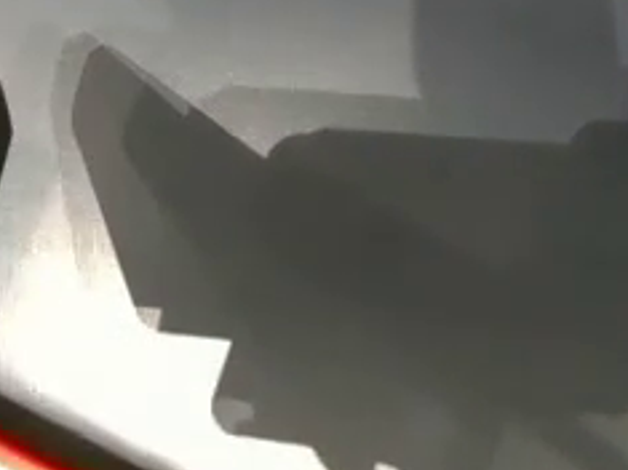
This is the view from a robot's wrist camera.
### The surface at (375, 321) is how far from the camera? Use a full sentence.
Relative to the camera, the surface at (375, 321) sits at a depth of 5.9 in.

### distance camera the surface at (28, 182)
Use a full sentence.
From the look of it, the surface at (28, 182) is 6.0 in from the camera.

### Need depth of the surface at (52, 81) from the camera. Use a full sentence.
The surface at (52, 81) lies at roughly 6.0 in from the camera.

